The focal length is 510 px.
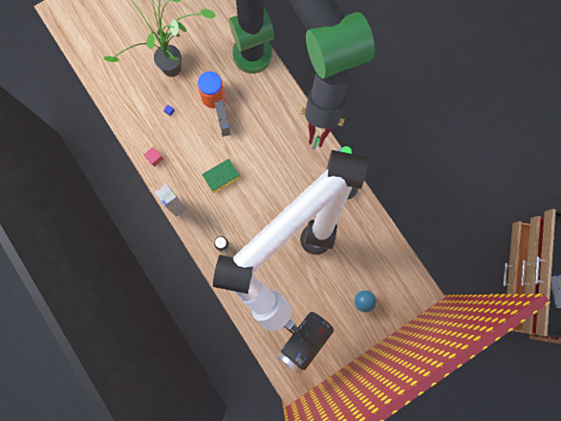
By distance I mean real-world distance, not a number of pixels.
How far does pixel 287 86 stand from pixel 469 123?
4.341ft

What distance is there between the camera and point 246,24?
143.5 cm

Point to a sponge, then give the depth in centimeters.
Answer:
[221,175], 158.8 centimeters

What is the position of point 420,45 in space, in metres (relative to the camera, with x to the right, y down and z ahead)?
(0.725, -0.857, 2.674)

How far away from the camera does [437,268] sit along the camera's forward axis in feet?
8.14

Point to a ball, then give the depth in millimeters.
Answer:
(365, 300), 1506 millimeters

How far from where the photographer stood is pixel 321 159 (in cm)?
164.2

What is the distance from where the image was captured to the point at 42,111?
2546 mm

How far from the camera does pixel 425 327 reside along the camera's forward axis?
1375 mm

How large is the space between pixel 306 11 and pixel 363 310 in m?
0.88

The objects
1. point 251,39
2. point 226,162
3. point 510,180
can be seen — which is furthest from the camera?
point 510,180

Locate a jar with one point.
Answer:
(210, 89)

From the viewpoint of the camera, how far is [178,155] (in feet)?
5.34

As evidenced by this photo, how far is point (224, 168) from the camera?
1.59m

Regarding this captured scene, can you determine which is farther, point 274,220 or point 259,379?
point 259,379

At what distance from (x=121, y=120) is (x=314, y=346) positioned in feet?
3.09

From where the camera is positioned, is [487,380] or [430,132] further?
[430,132]

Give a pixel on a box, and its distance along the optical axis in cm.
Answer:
(170, 200), 140.3 cm

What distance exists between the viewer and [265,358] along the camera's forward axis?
1.53 m

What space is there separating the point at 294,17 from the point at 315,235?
1.66m

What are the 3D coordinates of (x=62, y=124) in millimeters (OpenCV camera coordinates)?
(-1091, -428, 2538)
